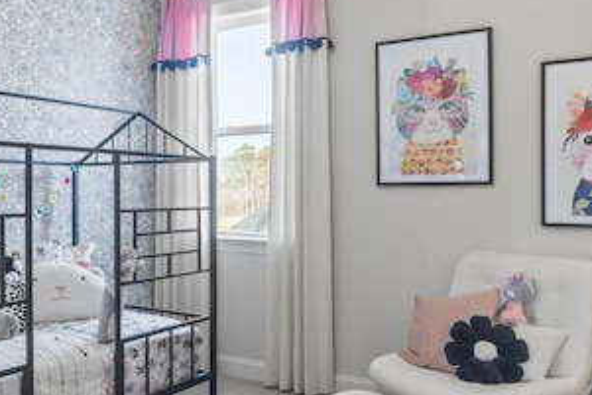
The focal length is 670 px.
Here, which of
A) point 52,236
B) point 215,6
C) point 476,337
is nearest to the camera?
point 476,337

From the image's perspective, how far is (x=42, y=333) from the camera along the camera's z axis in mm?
2742

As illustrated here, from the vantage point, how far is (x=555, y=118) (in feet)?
11.2

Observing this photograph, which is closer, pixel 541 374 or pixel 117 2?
pixel 541 374

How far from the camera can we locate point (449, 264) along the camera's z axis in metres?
3.67

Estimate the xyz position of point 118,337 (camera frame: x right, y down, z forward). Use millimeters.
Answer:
(-727, 572, 2662)

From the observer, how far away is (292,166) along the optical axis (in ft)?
12.9

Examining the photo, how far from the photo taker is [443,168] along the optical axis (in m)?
3.66

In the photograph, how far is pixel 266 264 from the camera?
4167 millimetres

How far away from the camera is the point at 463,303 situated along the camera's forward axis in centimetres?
321

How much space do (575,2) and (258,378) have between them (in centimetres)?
268

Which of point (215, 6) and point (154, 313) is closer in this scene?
point (154, 313)

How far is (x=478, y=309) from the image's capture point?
10.4ft

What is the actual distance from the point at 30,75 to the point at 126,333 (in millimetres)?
1594

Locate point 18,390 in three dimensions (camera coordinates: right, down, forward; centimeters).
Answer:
(-97, 67, 223)

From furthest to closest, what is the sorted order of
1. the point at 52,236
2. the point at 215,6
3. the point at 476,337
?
the point at 215,6, the point at 52,236, the point at 476,337

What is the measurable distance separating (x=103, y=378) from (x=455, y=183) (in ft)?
6.74

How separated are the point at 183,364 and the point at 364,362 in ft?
3.92

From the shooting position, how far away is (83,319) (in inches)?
123

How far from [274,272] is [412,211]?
879 millimetres

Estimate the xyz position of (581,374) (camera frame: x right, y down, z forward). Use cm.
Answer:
(117, 74, 303)

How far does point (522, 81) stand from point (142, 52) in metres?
2.30
